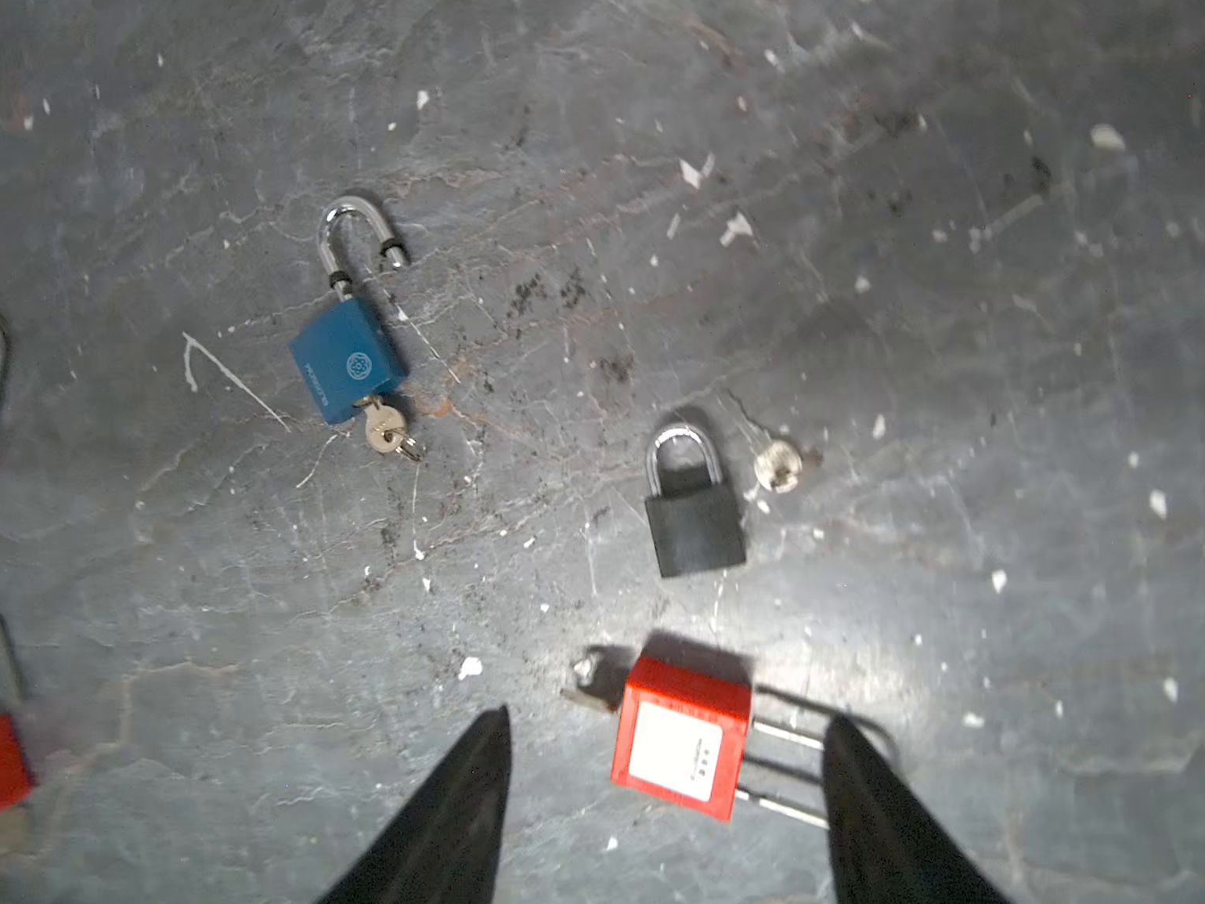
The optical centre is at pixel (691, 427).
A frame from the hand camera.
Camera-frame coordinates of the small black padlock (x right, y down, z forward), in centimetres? 1.1, 2.7, 18.7
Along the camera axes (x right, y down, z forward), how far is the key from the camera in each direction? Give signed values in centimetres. -11.5, -0.6, 21.5
